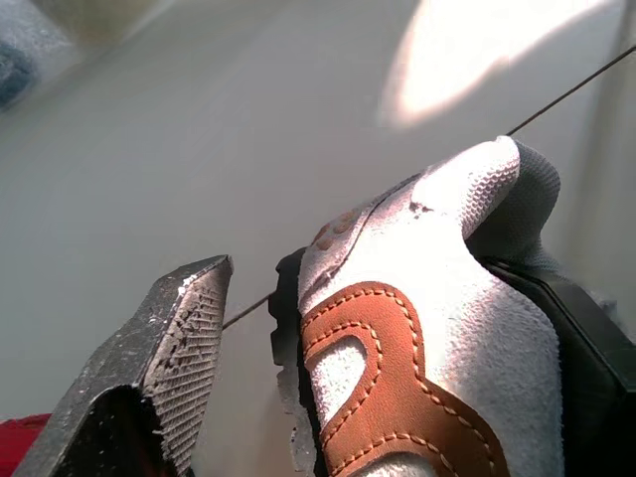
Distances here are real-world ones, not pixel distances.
Next, the distance between the spot at (137, 393) and the spot at (571, 348).
The straight-line distance between the spot at (137, 393) and the spot at (571, 348) is 0.070 m.
What depth does the camera see the spot at (137, 393) at?
Relative to the camera, the spot at (137, 393) sits at a depth of 0.059 m.
What's the distance from my viewpoint to the spot at (346, 282)?
In camera coordinates, the spot at (346, 282) has a depth of 0.079 m.
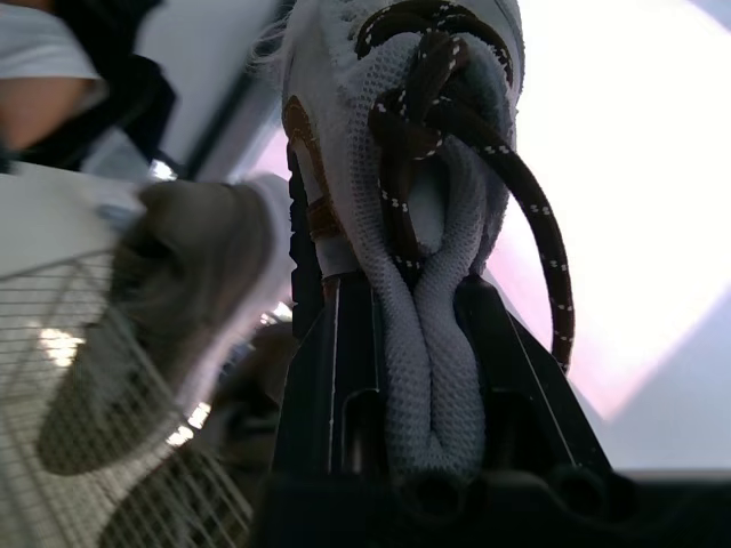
Next, the distance between the spot at (546, 258) and the spot at (343, 159).
The straight-line distance between the spot at (546, 258) and the spot at (343, 159) is 0.038 m.
What depth does the camera see the spot at (577, 421) at?
Relative to the camera, the spot at (577, 421) sits at a depth of 0.059 m.
What's the distance from my viewpoint to the spot at (43, 475)?
In camera coordinates, the spot at (43, 475) has a depth of 0.337 m.
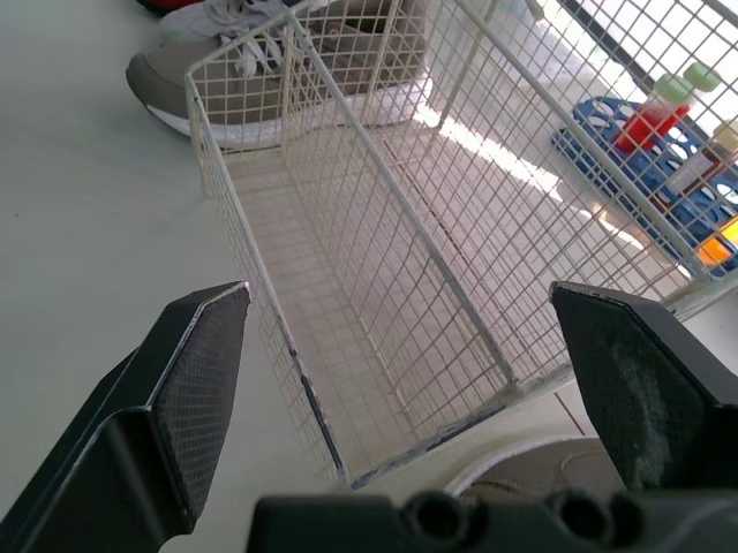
Next, the distance between the spot at (438, 439) and the spot at (438, 149).
The straight-line distance between the spot at (438, 439) and the spot at (438, 149) is 0.337 m.
What depth does the camera see the spot at (692, 425) at?
Relative to the camera, the spot at (692, 425) sits at a depth of 0.061 m.
What's the distance from my viewpoint to the spot at (438, 439)?
In camera coordinates, the spot at (438, 439) has a depth of 0.174 m.
